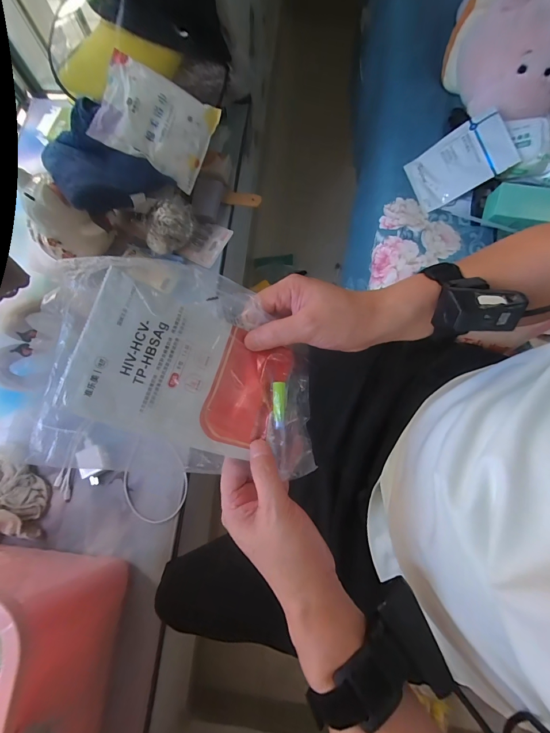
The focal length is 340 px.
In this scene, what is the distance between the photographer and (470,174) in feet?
1.935

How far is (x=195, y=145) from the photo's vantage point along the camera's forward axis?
0.676m

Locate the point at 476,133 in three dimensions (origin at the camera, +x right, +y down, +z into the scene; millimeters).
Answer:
(345, -398, 576)

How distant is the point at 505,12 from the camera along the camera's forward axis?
54.1 centimetres

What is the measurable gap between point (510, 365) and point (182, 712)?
0.898 m

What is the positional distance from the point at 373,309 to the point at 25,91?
126.2 cm

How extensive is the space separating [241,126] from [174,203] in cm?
39.0

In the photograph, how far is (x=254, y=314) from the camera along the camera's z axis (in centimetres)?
29.3

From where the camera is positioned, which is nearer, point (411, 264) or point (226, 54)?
point (411, 264)

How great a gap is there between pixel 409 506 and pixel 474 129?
25.06 inches

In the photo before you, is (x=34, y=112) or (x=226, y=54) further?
(x=34, y=112)

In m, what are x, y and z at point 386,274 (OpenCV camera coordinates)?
(0.202, -0.165, 0.607)

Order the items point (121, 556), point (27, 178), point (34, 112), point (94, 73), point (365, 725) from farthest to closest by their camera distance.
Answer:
point (34, 112), point (94, 73), point (27, 178), point (121, 556), point (365, 725)

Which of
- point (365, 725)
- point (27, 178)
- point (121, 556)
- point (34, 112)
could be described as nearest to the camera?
point (365, 725)

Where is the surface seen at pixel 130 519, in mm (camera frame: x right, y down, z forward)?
(-258, 274, 603)

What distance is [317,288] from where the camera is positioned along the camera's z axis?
0.286 meters

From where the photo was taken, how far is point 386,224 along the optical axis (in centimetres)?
63.4

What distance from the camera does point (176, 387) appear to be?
10.44 inches

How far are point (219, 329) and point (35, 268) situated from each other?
0.752 metres

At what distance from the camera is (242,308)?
0.291m

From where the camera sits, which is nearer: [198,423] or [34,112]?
[198,423]

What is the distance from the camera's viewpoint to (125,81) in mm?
622

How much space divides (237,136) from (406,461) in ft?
3.089
